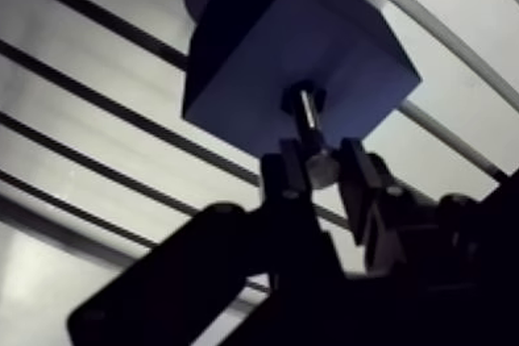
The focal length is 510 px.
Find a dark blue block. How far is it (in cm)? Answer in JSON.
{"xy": [290, 30], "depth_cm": 19.0}
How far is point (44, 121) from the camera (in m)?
0.30
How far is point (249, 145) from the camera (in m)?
0.22
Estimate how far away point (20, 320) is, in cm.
42.5
